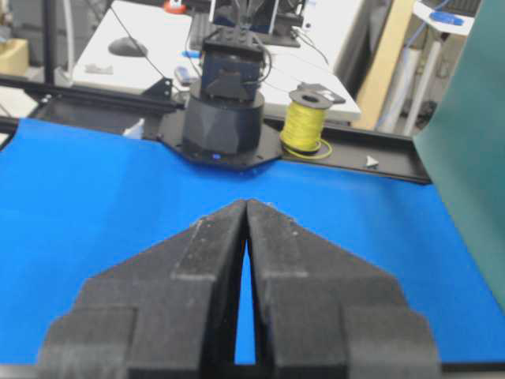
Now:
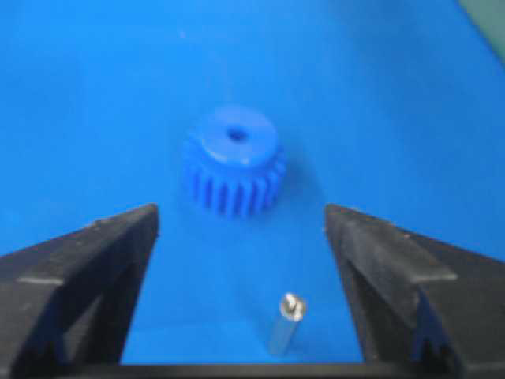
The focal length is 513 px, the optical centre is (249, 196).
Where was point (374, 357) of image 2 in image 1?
on the gripper
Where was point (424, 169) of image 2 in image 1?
out of view
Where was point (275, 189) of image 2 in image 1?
out of view
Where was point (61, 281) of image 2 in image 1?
on the gripper
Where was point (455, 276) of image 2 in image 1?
on the gripper
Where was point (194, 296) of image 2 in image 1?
out of view
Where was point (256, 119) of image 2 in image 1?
hidden
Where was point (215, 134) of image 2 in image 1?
hidden
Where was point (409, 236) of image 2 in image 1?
on the gripper
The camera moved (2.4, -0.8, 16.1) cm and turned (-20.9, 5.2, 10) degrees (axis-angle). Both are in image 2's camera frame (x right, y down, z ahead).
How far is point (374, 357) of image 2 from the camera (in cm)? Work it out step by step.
In image 1: it moves with the camera, so can't triangulate
Depth by eye: about 12.2 cm
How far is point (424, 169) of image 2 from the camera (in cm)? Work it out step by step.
In image 1: out of view, so can't triangulate
Depth by eye: about 35.9 cm
